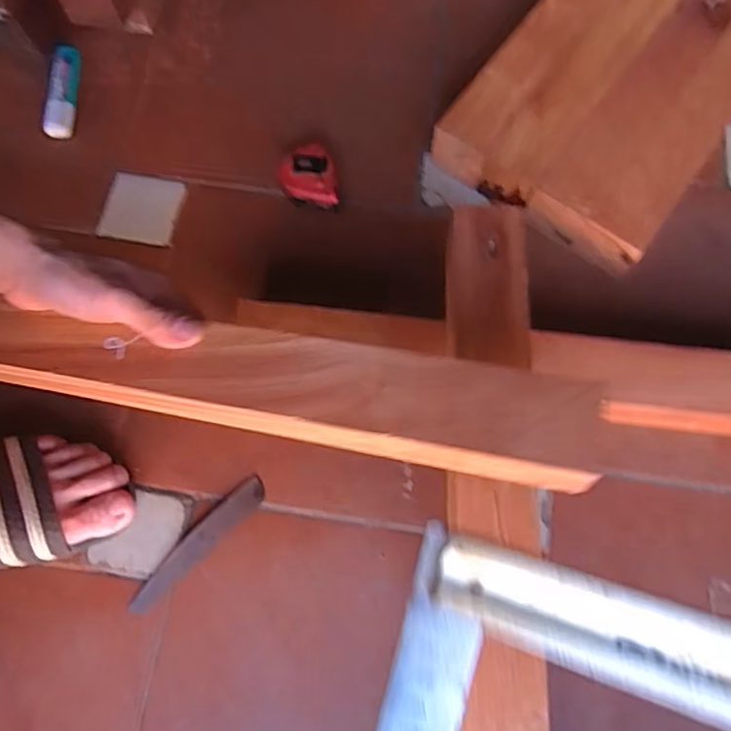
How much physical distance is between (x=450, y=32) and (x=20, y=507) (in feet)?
2.094

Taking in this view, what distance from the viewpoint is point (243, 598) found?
0.477 meters

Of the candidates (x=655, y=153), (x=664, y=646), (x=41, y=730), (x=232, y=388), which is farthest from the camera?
(x=655, y=153)

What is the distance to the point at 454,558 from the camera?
189mm

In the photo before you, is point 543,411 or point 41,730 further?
point 41,730

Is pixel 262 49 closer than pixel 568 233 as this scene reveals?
No

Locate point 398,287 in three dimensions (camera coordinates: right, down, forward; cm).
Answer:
(3.1, -7.3, 56.0)

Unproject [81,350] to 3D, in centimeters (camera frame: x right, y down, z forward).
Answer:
(-18.9, -0.9, 38.7)

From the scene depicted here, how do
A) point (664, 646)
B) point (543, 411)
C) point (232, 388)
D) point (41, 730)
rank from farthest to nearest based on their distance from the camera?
point (41, 730) > point (232, 388) > point (543, 411) > point (664, 646)

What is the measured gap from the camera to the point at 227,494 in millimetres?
495

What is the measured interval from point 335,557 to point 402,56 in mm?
531

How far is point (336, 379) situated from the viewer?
35.3cm

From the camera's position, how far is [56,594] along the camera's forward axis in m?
0.473

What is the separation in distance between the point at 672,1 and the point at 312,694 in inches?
28.96

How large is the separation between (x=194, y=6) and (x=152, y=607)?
619 millimetres

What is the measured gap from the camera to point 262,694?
454mm

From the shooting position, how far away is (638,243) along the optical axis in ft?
1.709

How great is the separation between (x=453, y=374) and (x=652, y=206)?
1.026ft

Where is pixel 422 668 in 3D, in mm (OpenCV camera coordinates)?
(19, 104, 193)

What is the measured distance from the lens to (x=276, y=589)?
47.7 centimetres

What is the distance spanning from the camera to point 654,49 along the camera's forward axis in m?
0.578

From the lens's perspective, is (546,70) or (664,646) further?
(546,70)

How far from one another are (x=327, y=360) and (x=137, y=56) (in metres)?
0.478
